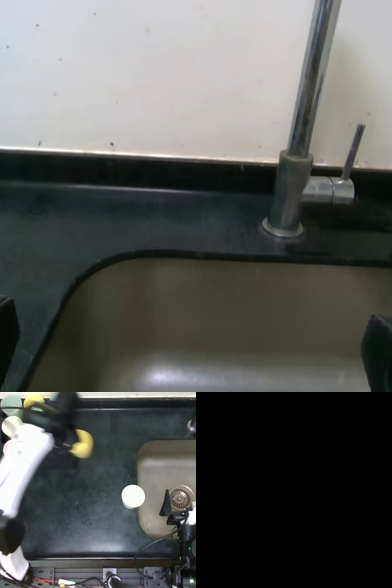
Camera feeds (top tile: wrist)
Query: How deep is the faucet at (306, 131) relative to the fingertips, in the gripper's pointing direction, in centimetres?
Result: 26.3
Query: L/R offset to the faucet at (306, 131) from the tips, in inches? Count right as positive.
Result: 3.7
